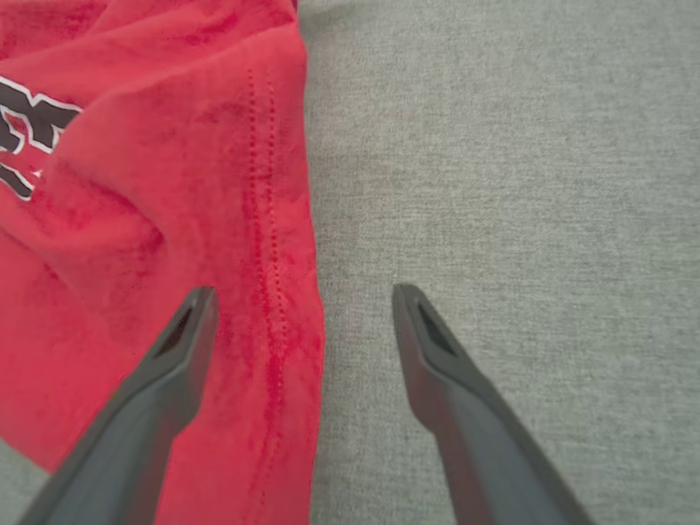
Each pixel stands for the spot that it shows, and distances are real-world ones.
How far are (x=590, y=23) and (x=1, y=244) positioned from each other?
0.847 feet

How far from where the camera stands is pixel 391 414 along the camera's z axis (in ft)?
0.420

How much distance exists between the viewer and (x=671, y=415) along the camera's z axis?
122mm

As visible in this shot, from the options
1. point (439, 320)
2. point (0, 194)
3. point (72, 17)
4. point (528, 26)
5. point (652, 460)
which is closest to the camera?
point (439, 320)

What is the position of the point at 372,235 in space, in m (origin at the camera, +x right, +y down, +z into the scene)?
(0.007, -0.009, 0.154)

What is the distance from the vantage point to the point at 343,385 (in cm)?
13.2

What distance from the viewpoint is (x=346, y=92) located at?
0.621 feet

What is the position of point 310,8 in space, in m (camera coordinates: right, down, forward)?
(-0.021, -0.133, 0.227)

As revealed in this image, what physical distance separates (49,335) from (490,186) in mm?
161

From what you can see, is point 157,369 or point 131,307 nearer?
point 157,369

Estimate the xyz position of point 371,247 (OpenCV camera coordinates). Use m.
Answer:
(0.007, -0.005, 0.152)

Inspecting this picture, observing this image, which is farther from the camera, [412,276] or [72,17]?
[72,17]

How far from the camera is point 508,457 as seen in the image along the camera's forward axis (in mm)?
69

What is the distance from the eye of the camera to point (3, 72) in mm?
182

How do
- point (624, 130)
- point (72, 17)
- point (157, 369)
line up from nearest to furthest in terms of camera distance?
1. point (157, 369)
2. point (624, 130)
3. point (72, 17)

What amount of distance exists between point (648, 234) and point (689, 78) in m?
0.077

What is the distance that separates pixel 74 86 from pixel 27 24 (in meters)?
0.110

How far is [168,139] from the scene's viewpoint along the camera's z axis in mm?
125

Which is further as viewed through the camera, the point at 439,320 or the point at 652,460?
the point at 652,460

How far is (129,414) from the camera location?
2.63 inches

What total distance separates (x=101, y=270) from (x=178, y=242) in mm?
29

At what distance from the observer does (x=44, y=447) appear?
12.6cm

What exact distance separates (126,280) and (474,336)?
0.108 m
